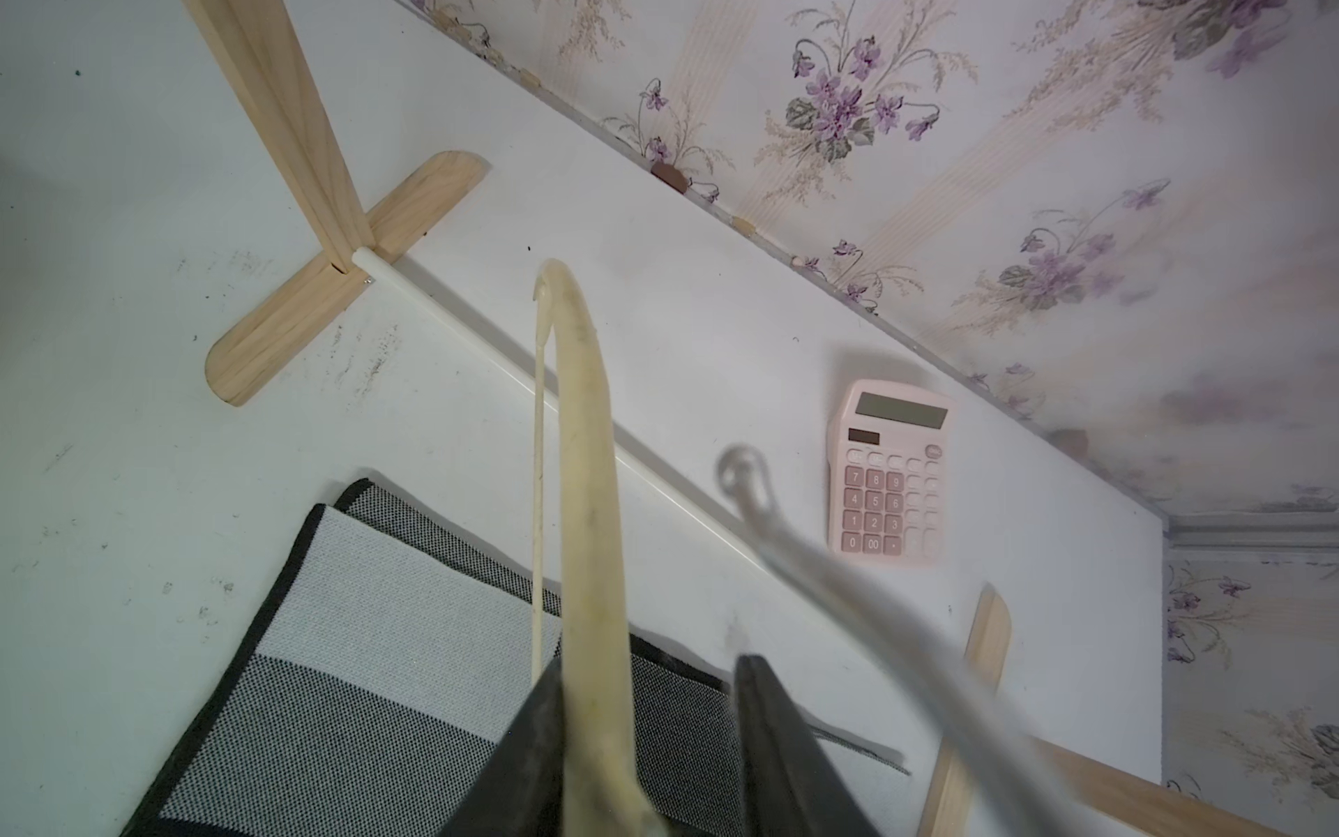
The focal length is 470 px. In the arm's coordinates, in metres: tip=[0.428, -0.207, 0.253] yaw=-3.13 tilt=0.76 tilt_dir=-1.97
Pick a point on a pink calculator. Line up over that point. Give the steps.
Pink calculator: pixel (890, 425)
Where the gripper would land: (532, 570)
Gap right in the image ≈ 0.300 m
Gap up in the image ≈ 0.108 m
Image right, in the arm's axes = (cos(yaw), sin(yaw)) = (cos(-3.13), sin(-3.13)) = (-1.000, -0.012)
Image up, in the arm's axes = (-sin(yaw), cos(yaw)) = (0.012, -1.000)
Move = gap right × image right + gap up × image up = 0.300 × (-1.000, -0.012) + 0.108 × (0.012, -1.000) = (-0.299, -0.112) m
Goal = tip + move = (0.428, -0.207) + (-0.299, -0.112) = (0.129, -0.319) m
Length of the move = √((-0.299)² + (-0.112)²) = 0.319 m
Already lined up (within 0.02 m)? 0.319 ≥ 0.02, so no
